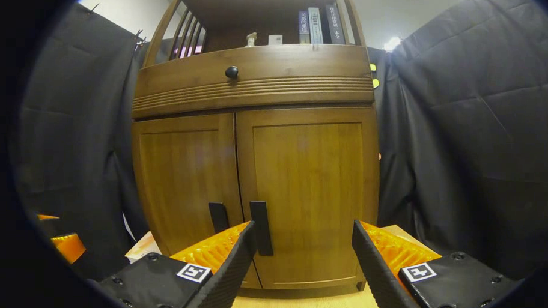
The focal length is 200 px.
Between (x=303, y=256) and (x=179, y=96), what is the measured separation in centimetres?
47.1

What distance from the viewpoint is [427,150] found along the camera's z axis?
80.9cm

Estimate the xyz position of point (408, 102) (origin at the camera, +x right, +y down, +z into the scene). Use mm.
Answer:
(819, -354, 930)

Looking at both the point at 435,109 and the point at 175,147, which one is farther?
the point at 435,109

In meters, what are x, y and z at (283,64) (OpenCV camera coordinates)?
(0.014, -0.198, 0.340)

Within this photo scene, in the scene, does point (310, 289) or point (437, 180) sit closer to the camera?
point (310, 289)

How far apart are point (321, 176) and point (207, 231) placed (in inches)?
11.20

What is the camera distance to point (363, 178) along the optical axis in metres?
0.337

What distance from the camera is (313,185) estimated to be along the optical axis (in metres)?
0.349

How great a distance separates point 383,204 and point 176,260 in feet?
4.139

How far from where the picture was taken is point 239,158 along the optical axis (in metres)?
0.359

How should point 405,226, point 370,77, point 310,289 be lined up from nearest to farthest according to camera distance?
point 370,77, point 310,289, point 405,226

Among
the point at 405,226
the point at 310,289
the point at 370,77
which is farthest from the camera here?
the point at 405,226

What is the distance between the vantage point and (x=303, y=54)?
335 millimetres

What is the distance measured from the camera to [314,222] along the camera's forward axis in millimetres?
357

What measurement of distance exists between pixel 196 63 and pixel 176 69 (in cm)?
5.3

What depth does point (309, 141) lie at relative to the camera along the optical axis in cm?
34.3

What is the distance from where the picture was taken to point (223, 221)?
0.358m

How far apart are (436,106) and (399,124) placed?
0.331m

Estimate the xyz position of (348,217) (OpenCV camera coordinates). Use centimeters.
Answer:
(14.4, 14.8, 34.9)

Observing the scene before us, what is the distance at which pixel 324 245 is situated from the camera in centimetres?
36.1

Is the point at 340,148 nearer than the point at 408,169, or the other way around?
the point at 340,148

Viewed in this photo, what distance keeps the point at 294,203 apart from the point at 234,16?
84.2cm
